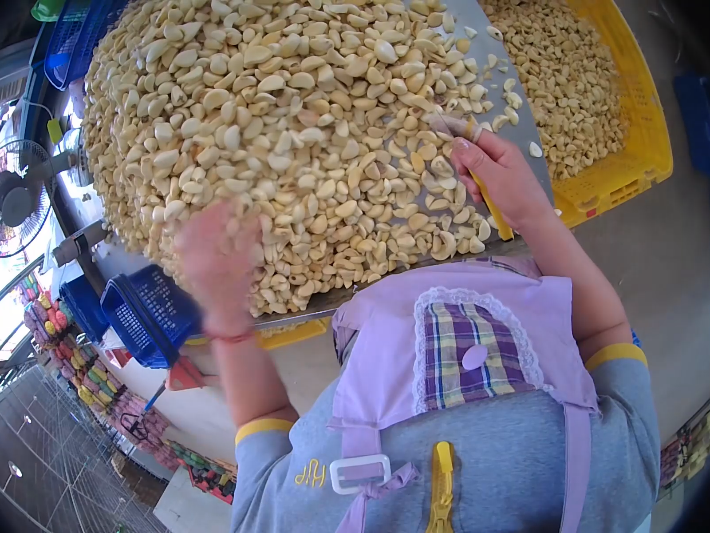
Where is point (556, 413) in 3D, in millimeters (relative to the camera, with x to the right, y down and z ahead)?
(137, 96, 125)

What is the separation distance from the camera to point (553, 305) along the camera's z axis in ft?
0.691

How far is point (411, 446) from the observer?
15.6 cm

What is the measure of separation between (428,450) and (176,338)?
55.0 cm

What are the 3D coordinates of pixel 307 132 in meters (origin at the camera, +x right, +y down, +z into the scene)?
(-0.057, -0.168, 0.309)

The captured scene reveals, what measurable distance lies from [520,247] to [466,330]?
21.8 cm

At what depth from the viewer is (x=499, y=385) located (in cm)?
13.5

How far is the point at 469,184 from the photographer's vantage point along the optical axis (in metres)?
0.261

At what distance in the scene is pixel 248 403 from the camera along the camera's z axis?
323 mm

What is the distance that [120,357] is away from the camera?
59.13 inches

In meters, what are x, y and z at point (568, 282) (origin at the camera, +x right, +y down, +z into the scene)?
(0.206, 0.015, 0.203)

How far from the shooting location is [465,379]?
0.153m

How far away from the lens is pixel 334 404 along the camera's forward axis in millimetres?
196

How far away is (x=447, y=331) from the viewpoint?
194mm

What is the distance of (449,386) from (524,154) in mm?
321
